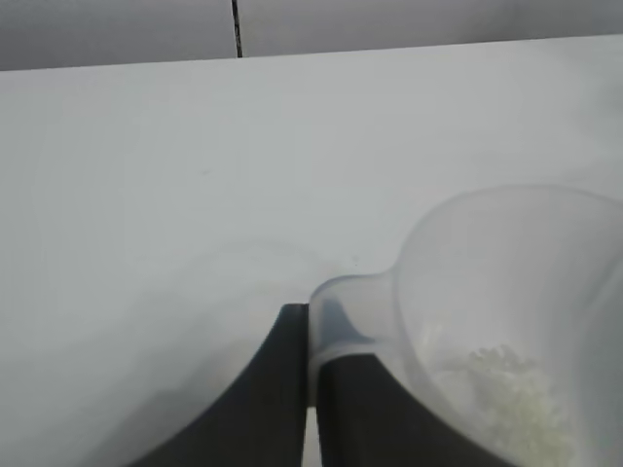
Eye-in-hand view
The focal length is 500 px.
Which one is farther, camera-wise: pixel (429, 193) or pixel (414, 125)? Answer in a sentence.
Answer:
Between pixel (429, 193) and pixel (414, 125), the one lying at greater depth is pixel (414, 125).
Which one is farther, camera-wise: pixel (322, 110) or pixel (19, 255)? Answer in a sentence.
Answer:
Between pixel (322, 110) and pixel (19, 255), the one lying at greater depth is pixel (322, 110).
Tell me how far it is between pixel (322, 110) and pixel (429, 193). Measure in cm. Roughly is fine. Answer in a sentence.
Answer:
The real-world distance between pixel (322, 110) and pixel (429, 193) is approximately 9 centimeters.
